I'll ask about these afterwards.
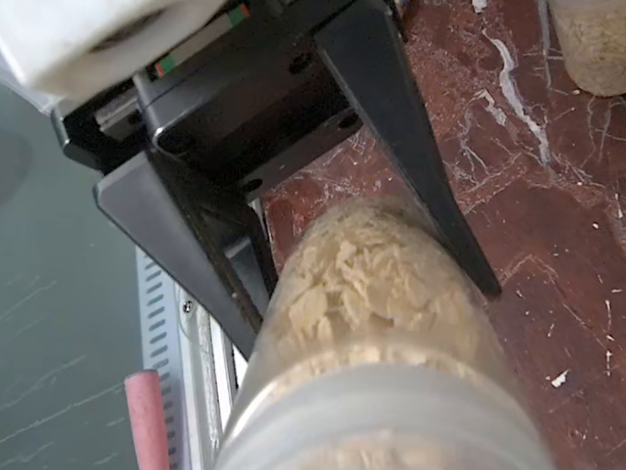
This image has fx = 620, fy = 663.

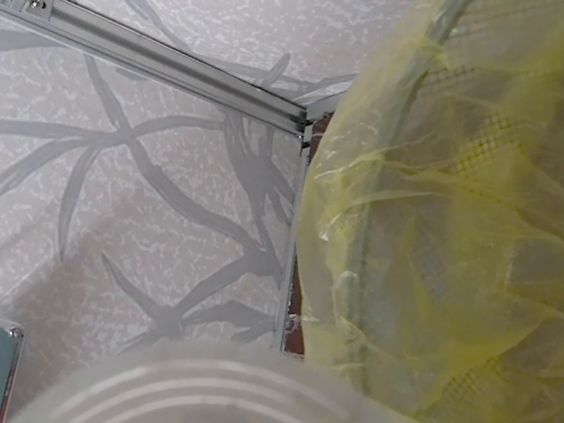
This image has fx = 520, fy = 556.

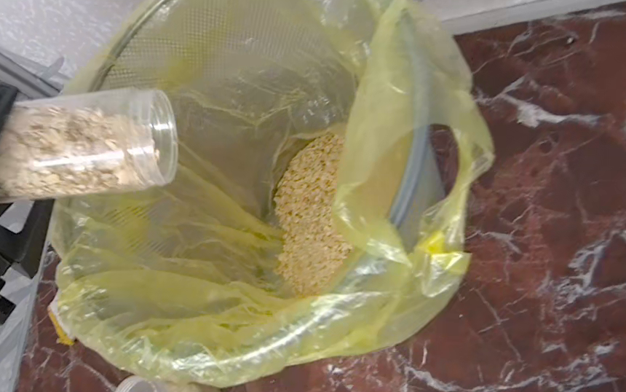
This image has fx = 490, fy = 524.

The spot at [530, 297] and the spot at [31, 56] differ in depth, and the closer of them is the spot at [530, 297].
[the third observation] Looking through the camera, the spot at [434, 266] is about 32.0 cm away.
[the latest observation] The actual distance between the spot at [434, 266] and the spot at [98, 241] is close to 22.0 cm.
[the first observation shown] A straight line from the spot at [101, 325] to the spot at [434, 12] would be 39.8 cm long.
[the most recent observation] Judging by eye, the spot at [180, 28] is 37.5 cm from the camera.
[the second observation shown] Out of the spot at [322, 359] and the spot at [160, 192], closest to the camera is the spot at [322, 359].
